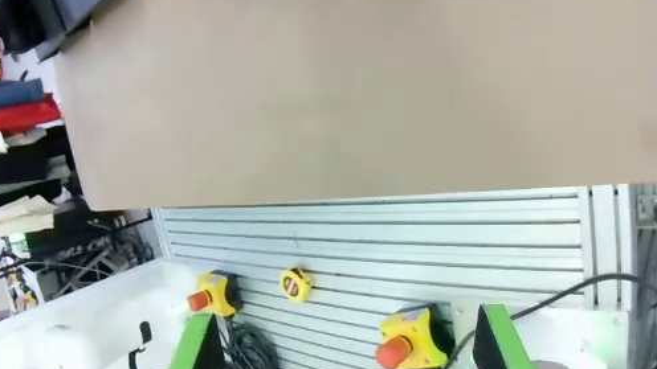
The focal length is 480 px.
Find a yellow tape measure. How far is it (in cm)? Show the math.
Location: (294, 282)
Endpoints: (283, 272), (307, 295)
Span in pixels = √((307 − 283)² + (295 − 272)²) = 33 px
True span ≈ 5.9 cm
Distance from the camera = focal length × true span ÷ span in pixels = 480 × 5.9 ÷ 33 = 85.8 cm
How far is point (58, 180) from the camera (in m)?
1.809
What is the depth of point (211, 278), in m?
0.973
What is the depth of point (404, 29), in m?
0.429
